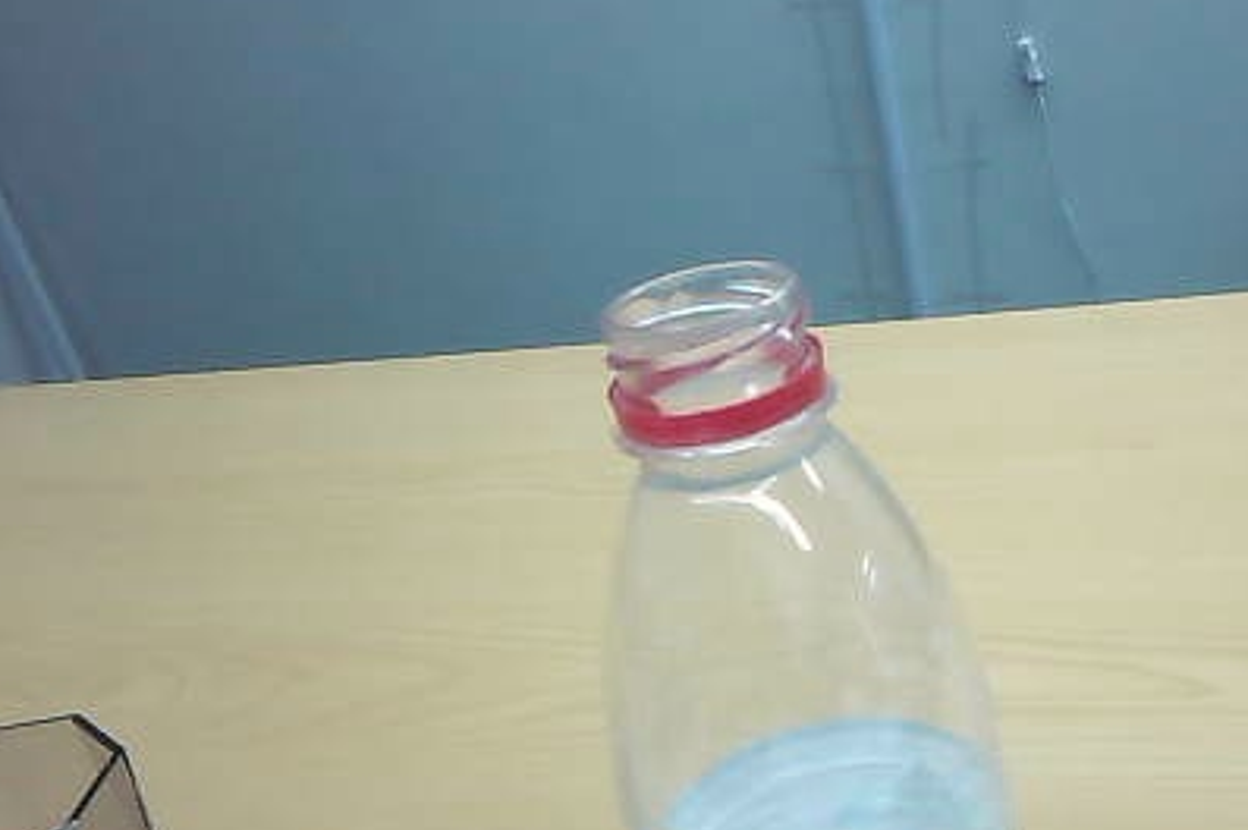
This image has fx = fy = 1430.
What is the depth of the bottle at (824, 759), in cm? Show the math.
Physical span ≈ 5.8 cm
Edges: (623, 798), (991, 728)
Span in pixels = √((991 − 623)² + (798 − 728)²) = 375 px
Distance = focal length × physical span / span in pixels = 1430 × 5.8 / 375 = 22.1 cm
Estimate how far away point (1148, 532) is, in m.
0.57
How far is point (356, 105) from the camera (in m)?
2.20
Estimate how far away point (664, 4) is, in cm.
200.1
